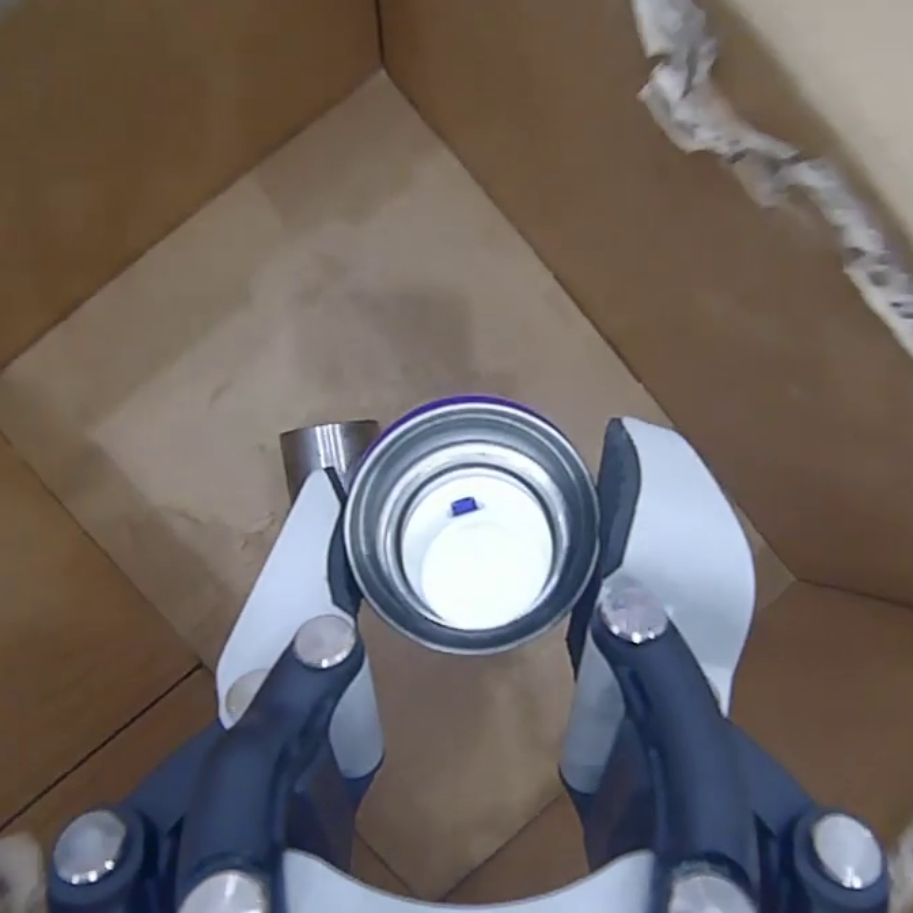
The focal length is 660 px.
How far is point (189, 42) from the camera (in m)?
0.192
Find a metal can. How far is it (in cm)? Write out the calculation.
Pixel: (472, 503)
Endpoints: (470, 397), (470, 652)
Size in pixels = 652 − 397 = 255 px
Physical size ≈ 4.0 cm
Depth = focal length × physical size / size in pixels = 660 × 4.0 / 255 = 10.4 cm
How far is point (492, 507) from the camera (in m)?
0.103
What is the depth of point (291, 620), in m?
0.096
